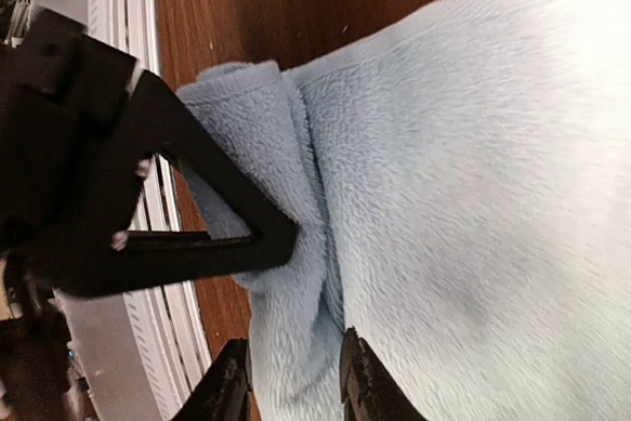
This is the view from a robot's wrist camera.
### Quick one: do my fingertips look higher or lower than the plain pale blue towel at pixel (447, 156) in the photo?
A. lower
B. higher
A

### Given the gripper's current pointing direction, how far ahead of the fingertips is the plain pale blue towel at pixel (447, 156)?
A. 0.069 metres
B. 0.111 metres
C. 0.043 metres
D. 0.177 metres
C

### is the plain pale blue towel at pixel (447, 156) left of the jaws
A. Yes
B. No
B

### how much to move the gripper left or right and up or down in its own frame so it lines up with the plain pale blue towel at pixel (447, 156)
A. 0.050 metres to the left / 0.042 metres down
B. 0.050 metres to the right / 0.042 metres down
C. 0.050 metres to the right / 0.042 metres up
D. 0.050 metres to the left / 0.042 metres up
C

